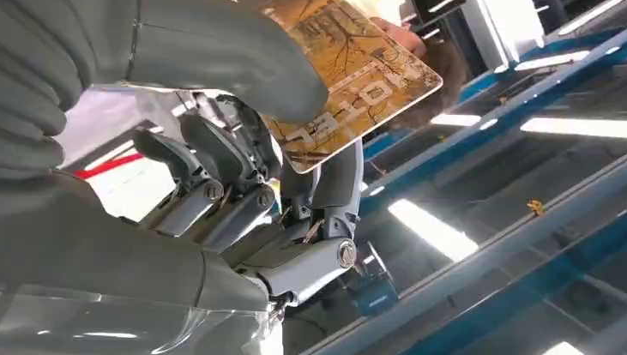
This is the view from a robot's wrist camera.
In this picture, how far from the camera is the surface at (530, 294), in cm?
Close to 211.1 cm.
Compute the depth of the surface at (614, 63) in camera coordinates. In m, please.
Its depth is about 3.696 m.
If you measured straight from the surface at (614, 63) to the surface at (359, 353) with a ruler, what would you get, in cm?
Straight line: 386.6 cm.
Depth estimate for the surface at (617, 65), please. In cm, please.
Looks like 365.4 cm.
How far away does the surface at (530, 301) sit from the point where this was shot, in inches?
Estimated at 83.7 in.
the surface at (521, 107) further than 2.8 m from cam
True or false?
true
